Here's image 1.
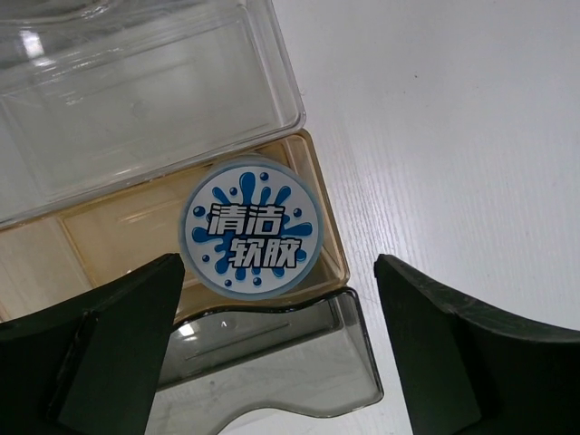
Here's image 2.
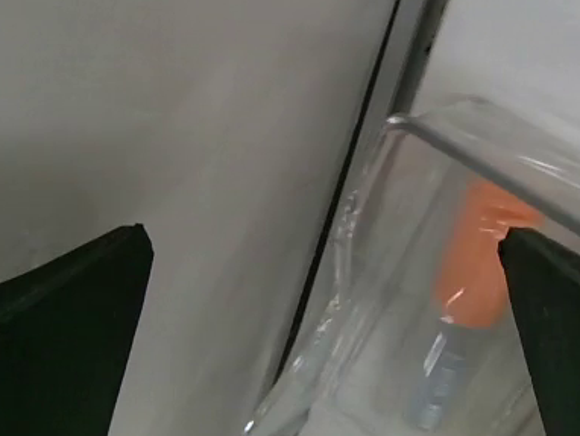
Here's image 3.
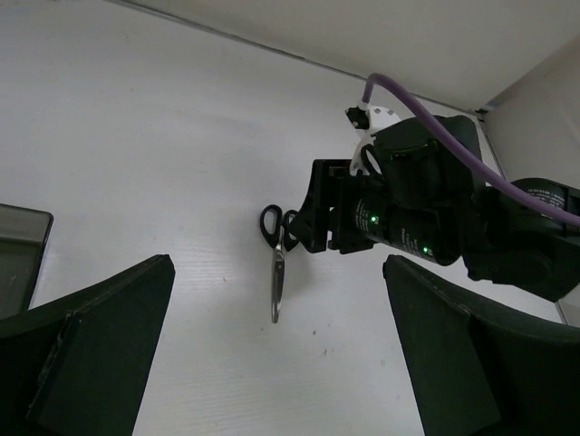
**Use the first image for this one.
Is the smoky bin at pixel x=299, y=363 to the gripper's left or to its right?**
Right.

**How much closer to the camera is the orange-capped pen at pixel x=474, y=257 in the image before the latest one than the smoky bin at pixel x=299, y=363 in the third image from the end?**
4.3 centimetres.

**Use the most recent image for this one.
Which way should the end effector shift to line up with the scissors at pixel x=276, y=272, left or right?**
Left.

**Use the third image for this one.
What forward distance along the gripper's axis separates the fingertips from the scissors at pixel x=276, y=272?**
15.5 centimetres.

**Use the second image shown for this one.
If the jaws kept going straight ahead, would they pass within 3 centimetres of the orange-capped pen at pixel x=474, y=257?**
No.

